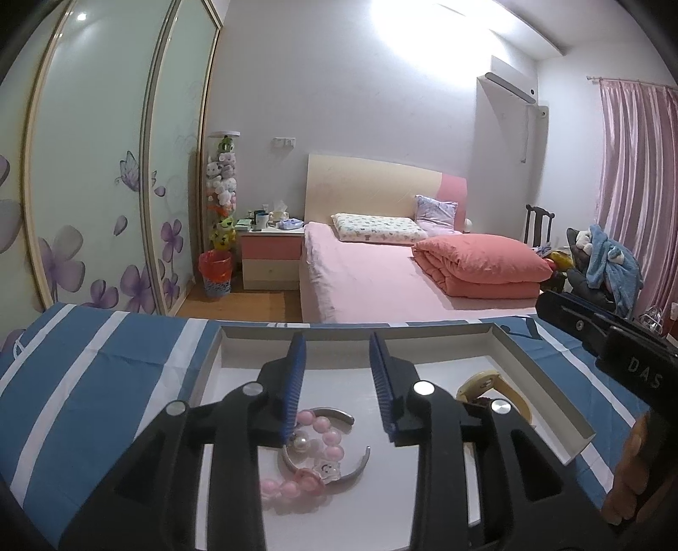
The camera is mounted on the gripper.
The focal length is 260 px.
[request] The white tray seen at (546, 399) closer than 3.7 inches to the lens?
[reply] Nope.
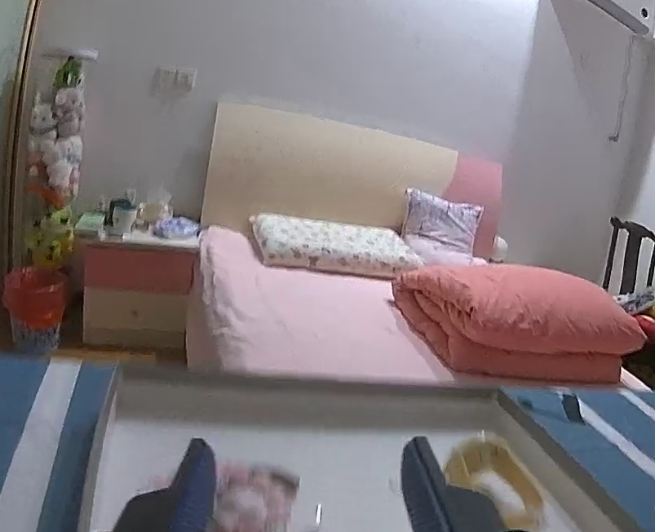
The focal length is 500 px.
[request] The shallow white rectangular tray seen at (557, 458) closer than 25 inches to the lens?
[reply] Yep.
